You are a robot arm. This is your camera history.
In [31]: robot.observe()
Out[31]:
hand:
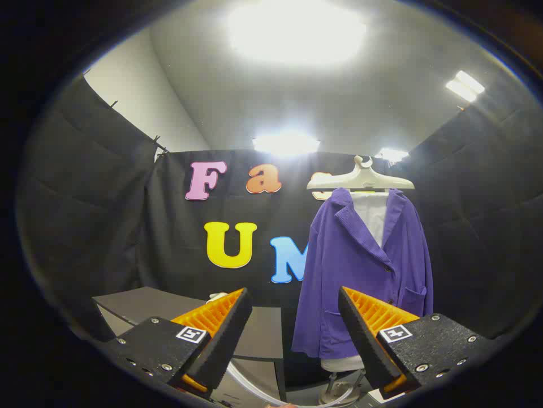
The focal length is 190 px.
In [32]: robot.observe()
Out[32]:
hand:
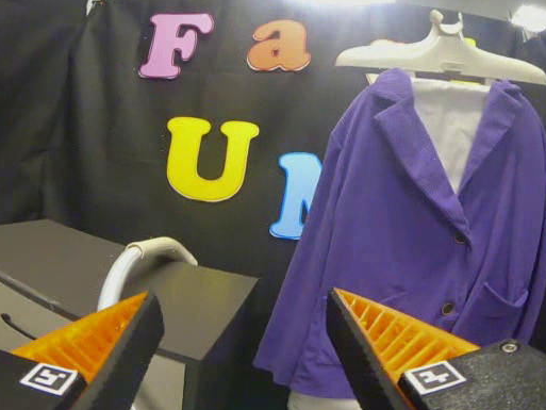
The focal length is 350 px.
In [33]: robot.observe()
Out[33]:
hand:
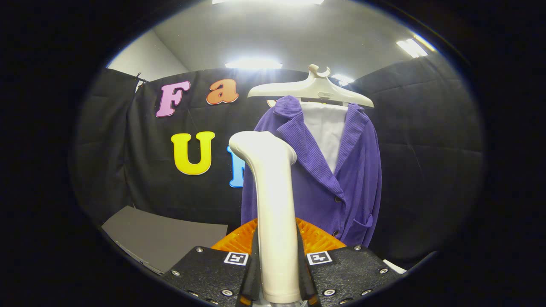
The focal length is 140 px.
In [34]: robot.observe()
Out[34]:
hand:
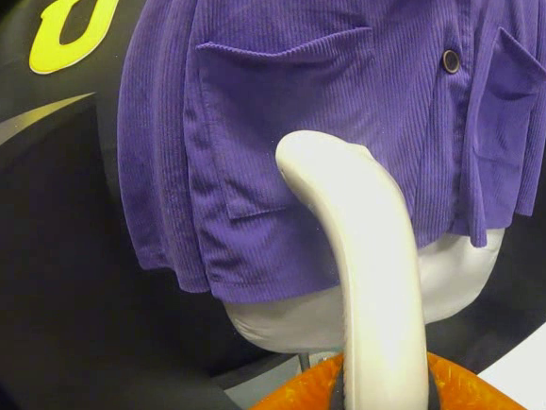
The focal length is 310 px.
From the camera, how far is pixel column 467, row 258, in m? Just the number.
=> 0.29
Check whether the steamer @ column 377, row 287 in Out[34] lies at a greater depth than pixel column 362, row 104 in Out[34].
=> No.
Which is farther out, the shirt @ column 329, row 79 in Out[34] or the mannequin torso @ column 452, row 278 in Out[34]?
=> mannequin torso
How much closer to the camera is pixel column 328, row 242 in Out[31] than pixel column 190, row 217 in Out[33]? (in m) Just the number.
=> 0.27
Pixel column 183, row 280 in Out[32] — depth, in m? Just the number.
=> 0.58
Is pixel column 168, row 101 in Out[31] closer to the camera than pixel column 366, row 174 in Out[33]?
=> No.
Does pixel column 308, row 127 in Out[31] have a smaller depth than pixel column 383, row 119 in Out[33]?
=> No.
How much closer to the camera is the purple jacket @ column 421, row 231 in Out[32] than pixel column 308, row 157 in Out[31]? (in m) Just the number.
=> 0.81
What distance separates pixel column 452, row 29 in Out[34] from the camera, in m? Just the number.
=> 0.18
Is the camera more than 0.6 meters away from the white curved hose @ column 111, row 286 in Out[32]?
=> No.
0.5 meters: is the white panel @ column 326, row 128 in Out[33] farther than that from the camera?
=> No.
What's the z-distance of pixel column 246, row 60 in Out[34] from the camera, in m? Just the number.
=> 0.18
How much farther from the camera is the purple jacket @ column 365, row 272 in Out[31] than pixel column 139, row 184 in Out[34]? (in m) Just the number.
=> 0.17
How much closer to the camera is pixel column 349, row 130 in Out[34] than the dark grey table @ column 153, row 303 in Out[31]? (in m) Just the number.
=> 0.18
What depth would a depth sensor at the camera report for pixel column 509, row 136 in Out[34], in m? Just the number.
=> 0.23
